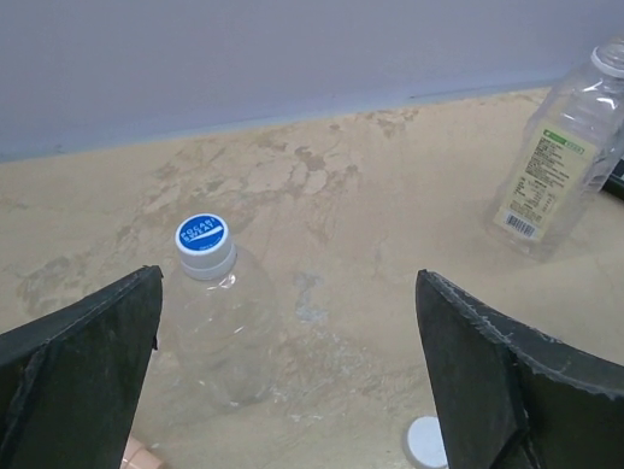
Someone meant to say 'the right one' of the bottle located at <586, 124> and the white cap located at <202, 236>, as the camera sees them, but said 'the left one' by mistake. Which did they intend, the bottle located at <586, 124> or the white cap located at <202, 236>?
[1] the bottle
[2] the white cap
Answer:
[1]
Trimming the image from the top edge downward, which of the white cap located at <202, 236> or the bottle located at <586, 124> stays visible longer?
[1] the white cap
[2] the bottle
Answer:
[1]
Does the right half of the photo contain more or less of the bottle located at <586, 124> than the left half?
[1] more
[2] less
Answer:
[1]
